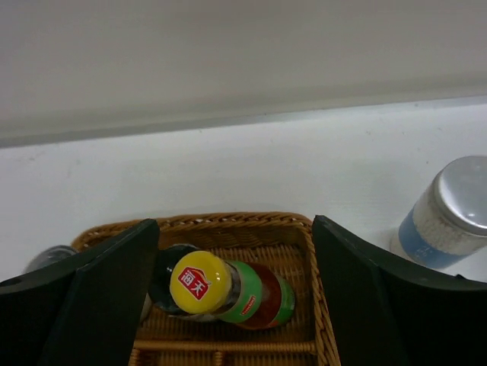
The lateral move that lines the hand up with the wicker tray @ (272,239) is 3.8 cm to the right.
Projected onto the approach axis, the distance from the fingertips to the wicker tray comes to 9.3 cm.
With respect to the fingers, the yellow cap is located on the left.
